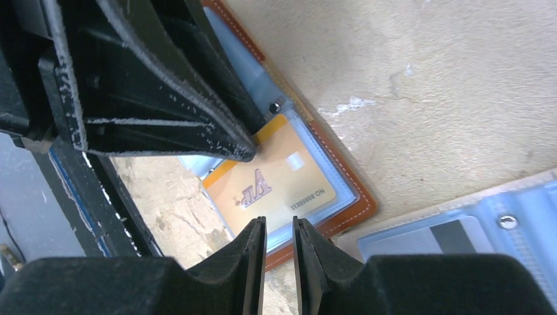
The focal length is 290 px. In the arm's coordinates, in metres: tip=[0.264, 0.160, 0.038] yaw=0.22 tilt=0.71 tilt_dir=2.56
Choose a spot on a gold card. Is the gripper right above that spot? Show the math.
Gold card: at (275, 187)
Where the gripper would land: (297, 198)
Error right in the picture ≈ -0.015 m
Error up in the picture ≈ 0.003 m
Picture right, in the arm's axes = (cos(yaw), sin(yaw)) = (cos(0.22), sin(0.22)) = (0.976, 0.218)
Picture up, in the arm's axes = (-sin(yaw), cos(yaw)) = (-0.218, 0.976)
Move = error right × picture right + error up × picture up = -0.015 × (0.976, 0.218) + 0.003 × (-0.218, 0.976) = (-0.015, 0.000) m
Target = tip + move = (0.264, 0.160) + (-0.015, 0.000) = (0.249, 0.160) m
Distance to move = √((-0.015)² + 0.000²) = 0.015 m
Lined up (within 0.02 m)? 0.015 < 0.02, so yes
